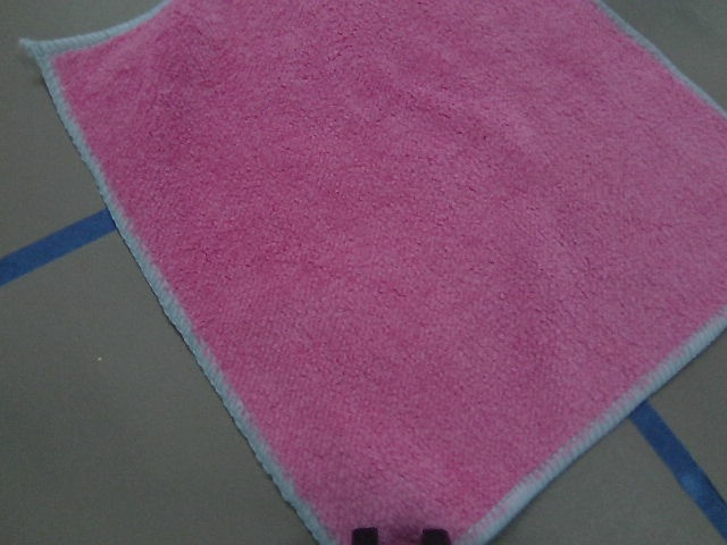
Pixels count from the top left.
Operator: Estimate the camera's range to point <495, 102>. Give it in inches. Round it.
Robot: Its depth is about 9 inches.
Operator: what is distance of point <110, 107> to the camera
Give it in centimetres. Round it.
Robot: Around 21 centimetres.
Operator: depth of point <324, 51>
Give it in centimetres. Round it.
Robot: Point <324, 51> sits about 23 centimetres away.
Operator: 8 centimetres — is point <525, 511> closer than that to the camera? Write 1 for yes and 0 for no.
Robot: 0
